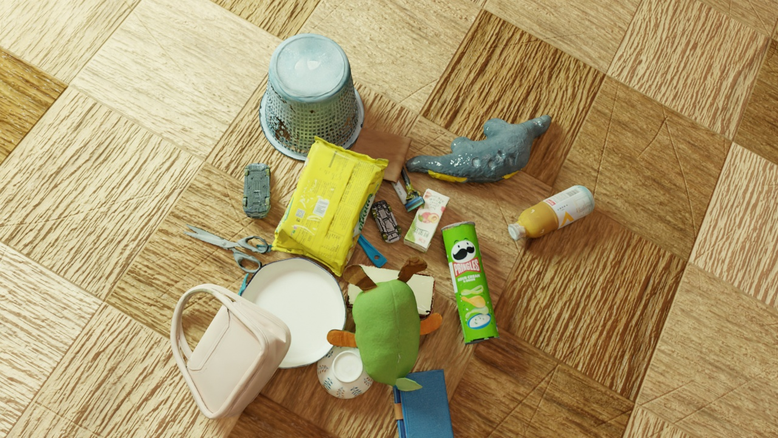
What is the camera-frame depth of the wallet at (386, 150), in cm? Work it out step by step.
Edges: (350, 148), (404, 163)
Actual size across the line of sight ~ 11.8 cm
Size in the image = sqrt((404 - 350)**2 + (163 - 148)**2) = 56 px
Focal length ~ 560 px
Distance = focal length * actual size / size in the image = 560 * 11.8 / 56 = 118.0 cm
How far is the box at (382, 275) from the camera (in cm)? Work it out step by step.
Edges: (347, 285), (432, 300)
Actual size across the line of sight ~ 16.8 cm
Size in the image = sqrt((432 - 347)**2 + (300 - 285)**2) = 86 px
Distance = focal length * actual size / size in the image = 560 * 16.8 / 86 = 109.4 cm
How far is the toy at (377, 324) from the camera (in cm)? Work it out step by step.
Edges: (408, 258), (407, 390)
Actual size across the line of sight ~ 23.8 cm
Size in the image = sqrt((408 - 407)**2 + (390 - 258)**2) = 132 px
Distance = focal length * actual size / size in the image = 560 * 23.8 / 132 = 101.0 cm
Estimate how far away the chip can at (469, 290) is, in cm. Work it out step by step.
Edges: (458, 222), (482, 340)
Actual size across the line of sight ~ 23.9 cm
Size in the image = sqrt((482 - 458)**2 + (340 - 222)**2) = 120 px
Distance = focal length * actual size / size in the image = 560 * 23.9 / 120 = 111.5 cm
